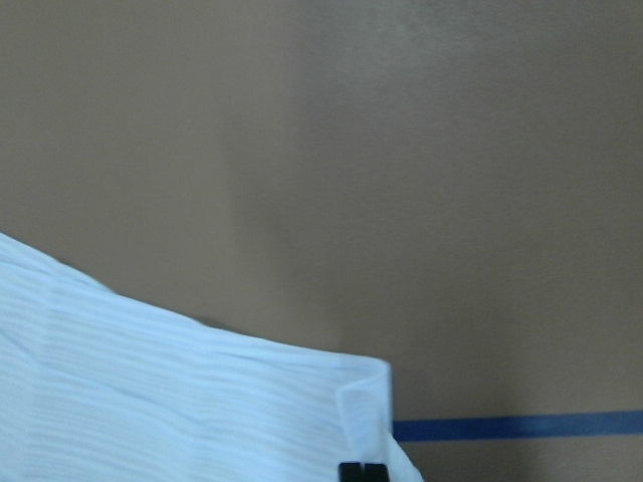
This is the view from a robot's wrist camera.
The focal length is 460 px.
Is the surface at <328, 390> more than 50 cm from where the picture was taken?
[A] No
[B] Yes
[A]
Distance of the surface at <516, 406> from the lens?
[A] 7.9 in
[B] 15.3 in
[A]
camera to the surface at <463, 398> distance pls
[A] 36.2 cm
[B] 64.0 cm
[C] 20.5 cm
[C]
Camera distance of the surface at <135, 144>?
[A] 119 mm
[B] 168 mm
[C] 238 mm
[C]
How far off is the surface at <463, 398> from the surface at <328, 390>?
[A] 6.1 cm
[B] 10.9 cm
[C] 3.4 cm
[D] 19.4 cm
[A]
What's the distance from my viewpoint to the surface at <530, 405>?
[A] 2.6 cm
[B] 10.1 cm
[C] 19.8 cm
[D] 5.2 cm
[C]
